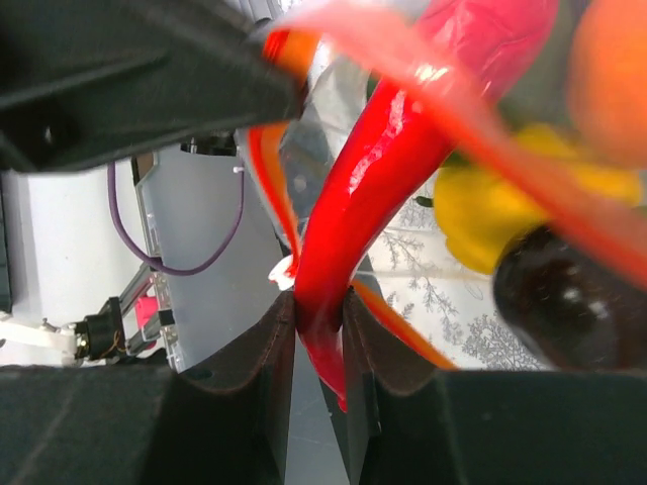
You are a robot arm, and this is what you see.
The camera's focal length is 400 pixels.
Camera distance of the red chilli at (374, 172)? around 10 cm
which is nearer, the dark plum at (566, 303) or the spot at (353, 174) the spot at (353, 174)
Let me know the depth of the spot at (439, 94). around 9 cm
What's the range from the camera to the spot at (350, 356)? around 10 cm
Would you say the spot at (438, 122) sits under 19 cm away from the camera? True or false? true
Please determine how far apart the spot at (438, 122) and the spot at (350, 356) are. around 6 cm
